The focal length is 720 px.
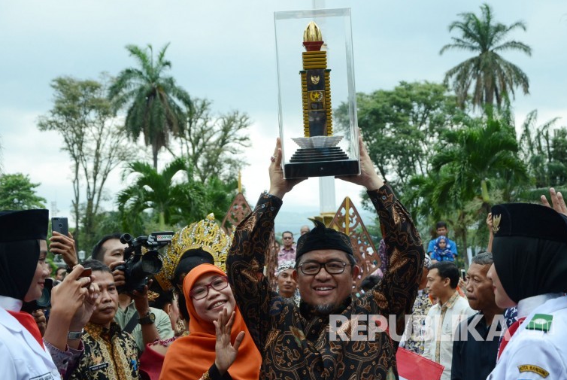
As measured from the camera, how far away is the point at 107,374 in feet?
12.6

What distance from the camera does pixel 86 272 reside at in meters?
3.30

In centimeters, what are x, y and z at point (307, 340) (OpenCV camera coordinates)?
(12, 72, 341)

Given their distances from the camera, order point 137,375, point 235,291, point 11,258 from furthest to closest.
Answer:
point 137,375 > point 235,291 > point 11,258

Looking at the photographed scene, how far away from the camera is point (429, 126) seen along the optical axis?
3926cm

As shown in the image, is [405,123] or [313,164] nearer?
[313,164]

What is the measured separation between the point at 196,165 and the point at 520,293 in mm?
34546

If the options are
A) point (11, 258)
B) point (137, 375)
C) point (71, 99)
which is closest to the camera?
point (11, 258)

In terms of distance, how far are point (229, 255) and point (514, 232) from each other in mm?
1314

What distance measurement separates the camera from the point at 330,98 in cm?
396

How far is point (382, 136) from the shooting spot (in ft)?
128

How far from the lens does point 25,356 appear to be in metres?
2.67

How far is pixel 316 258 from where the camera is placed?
354 cm

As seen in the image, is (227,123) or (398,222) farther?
(227,123)

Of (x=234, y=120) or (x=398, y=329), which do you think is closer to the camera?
(x=398, y=329)

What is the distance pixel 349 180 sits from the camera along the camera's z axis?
3.54 meters

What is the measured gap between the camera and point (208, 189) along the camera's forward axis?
2593 cm

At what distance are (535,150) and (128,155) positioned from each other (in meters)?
20.7

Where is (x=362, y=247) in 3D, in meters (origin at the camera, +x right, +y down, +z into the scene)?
(0.89, 0.64, 8.05)

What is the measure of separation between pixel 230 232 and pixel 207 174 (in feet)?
95.7

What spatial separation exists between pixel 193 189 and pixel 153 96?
15992mm

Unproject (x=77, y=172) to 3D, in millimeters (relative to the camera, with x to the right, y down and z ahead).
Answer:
(-10611, -889, 36824)

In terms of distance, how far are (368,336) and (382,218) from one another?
57 cm
